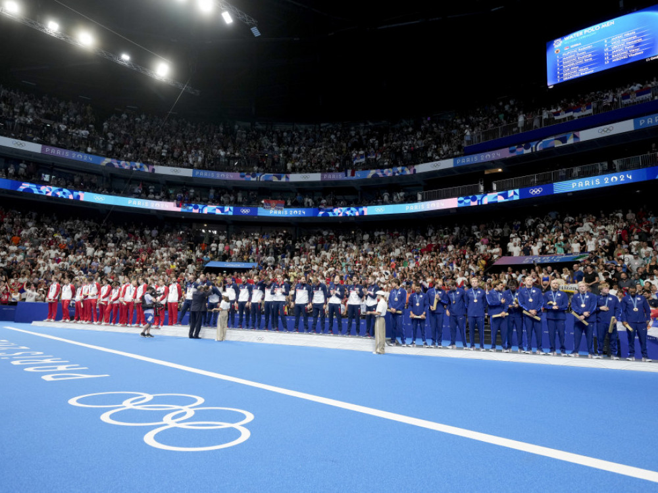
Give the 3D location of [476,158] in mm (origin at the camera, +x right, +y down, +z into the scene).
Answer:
(9904, -5960, 26984)

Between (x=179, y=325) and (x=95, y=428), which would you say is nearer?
(x=95, y=428)

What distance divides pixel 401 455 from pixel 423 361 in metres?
6.42

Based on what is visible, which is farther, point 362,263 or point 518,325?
point 362,263

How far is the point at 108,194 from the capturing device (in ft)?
102

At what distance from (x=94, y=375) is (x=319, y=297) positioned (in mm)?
8996

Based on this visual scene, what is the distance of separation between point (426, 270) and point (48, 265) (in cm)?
2160

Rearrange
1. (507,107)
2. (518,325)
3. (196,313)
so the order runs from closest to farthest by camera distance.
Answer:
1. (518,325)
2. (196,313)
3. (507,107)

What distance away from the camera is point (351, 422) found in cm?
420

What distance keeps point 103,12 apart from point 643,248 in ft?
109

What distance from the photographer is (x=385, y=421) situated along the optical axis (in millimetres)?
4266

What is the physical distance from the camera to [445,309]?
13242mm

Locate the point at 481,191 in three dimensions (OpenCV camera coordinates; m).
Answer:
(10.06, -3.63, 26.45)

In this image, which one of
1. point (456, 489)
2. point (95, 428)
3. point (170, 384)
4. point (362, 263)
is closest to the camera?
point (456, 489)

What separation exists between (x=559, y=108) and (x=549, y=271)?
55.8 feet

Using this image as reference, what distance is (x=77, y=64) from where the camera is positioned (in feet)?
103

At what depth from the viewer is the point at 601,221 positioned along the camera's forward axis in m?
21.0

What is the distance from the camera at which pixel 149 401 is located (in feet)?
15.8

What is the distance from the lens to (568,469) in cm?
305

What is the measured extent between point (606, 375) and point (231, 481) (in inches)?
316

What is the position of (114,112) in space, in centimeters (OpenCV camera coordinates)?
(-1963, -1233, 3672)

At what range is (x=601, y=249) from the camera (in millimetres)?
18016

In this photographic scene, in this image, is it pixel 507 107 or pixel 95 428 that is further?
pixel 507 107
